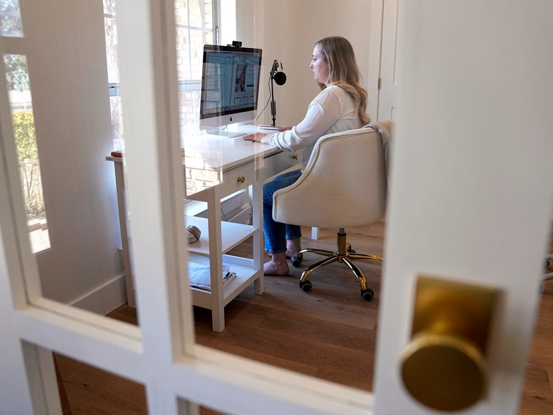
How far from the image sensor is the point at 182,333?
17.3 inches

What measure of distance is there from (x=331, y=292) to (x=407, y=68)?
2238mm

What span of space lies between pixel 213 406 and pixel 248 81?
2.46 meters

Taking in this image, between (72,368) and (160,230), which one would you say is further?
(72,368)

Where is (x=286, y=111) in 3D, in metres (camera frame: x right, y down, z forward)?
(0.09, -0.79, 3.82)

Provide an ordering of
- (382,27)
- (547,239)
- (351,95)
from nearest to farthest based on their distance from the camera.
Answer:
(547,239) < (351,95) < (382,27)

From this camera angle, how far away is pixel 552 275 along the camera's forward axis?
2398mm

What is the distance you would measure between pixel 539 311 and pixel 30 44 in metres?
2.51

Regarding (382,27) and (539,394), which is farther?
(382,27)

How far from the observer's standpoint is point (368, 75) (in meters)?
3.78

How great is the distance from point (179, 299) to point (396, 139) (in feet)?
0.83

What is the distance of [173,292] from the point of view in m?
0.43

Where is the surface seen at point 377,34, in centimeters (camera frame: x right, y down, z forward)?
(80, -136, 366)

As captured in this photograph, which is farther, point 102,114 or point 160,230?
point 102,114

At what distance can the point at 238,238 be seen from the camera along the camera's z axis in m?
2.28

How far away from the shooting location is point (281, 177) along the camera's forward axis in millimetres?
2683

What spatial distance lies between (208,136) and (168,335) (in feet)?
7.26

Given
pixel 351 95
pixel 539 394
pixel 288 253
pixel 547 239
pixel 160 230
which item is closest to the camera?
pixel 547 239

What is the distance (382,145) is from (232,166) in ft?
2.31

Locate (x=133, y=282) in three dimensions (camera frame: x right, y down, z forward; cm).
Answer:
(-67, 35, 218)

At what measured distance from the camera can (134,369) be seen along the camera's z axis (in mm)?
464

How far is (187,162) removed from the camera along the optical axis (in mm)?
1920

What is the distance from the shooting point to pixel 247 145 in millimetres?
2511
